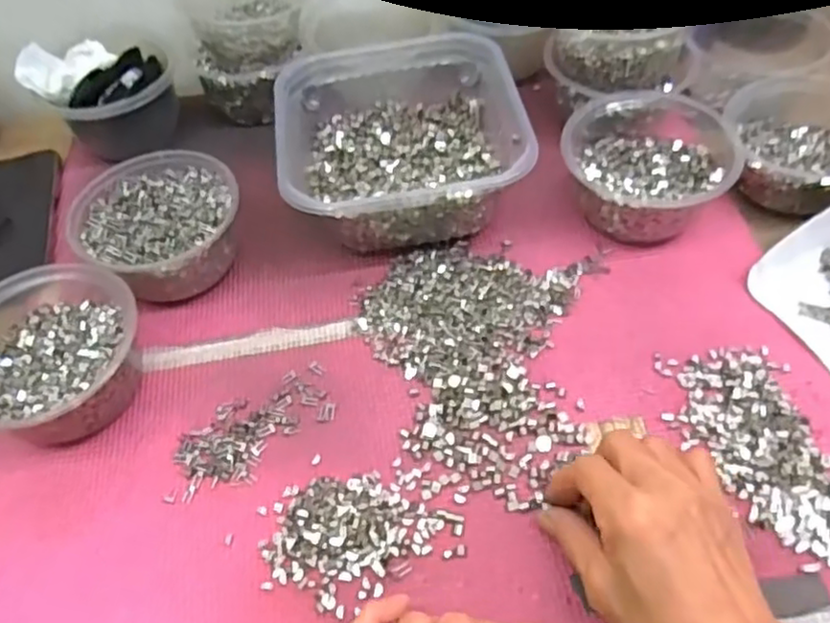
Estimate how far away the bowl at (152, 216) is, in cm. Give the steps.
Opposite edges: (65, 225), (235, 225)
True span ≈ 12.3 cm
Span in pixels = 235 − 65 = 170 px
Focal length ≈ 680 px
Distance = focal length × true span / span in pixels = 680 × 12.3 / 170 = 49.2 cm
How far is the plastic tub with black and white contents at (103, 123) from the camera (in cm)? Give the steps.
Opposite edges: (14, 75), (173, 75)
True span ≈ 13.4 cm
Span in pixels = 173 − 14 = 159 px
Distance = focal length × true span / span in pixels = 680 × 13.4 / 159 = 57.3 cm
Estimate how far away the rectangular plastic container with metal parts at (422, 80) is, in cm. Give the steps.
Opposite edges: (275, 142), (537, 142)
True span ≈ 19.7 cm
Span in pixels = 537 − 275 = 262 px
Distance = focal length × true span / span in pixels = 680 × 19.7 / 262 = 51.1 cm
